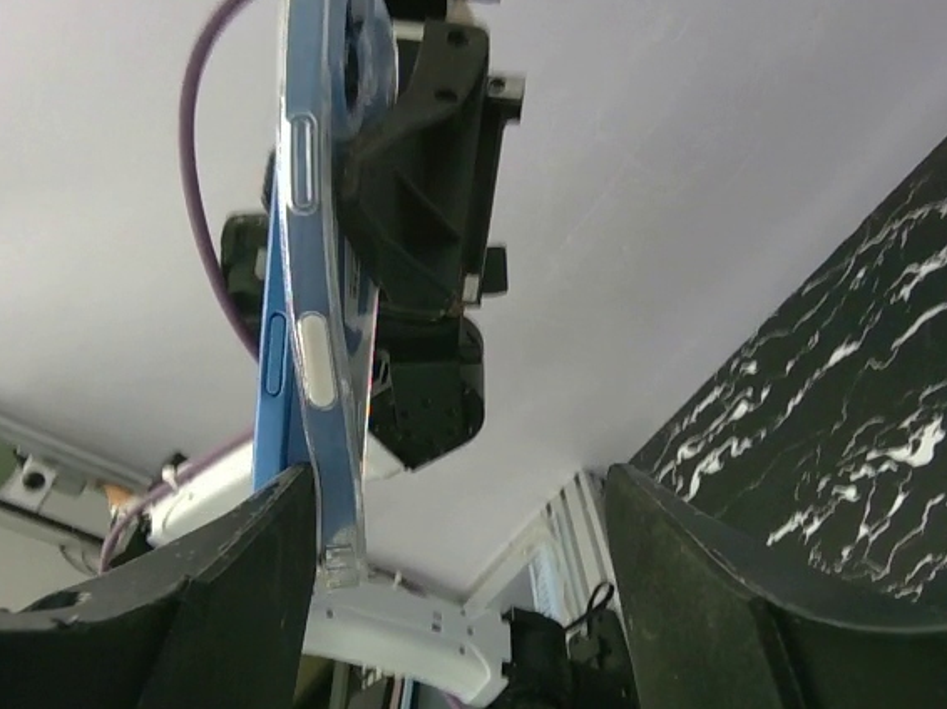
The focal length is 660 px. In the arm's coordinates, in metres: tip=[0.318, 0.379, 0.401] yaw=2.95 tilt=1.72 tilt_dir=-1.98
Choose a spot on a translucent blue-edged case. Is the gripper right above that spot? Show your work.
Translucent blue-edged case: pixel (338, 52)
Going straight down, the gripper lands: right of the image
Error right in the image ≈ 0.050 m, after correcting for the viewing angle (in raw pixels, the point is left of the landing spot)
Error up in the image ≈ 0.048 m
Image right, in the arm's axes = (cos(yaw), sin(yaw)) = (cos(2.95), sin(2.95)) = (-0.982, 0.190)
Image up, in the arm's axes = (-sin(yaw), cos(yaw)) = (-0.190, -0.982)
Move = error right × image right + error up × image up = 0.050 × (-0.982, 0.190) + 0.048 × (-0.190, -0.982) = (-0.058, -0.038) m
New position = tip + move = (0.318, 0.379) + (-0.058, -0.038) = (0.260, 0.341) m
Length of the move = √((-0.058)² + (-0.038)²) = 0.069 m
Lined up (within 0.02 m)? 0.069 ≥ 0.02, so no
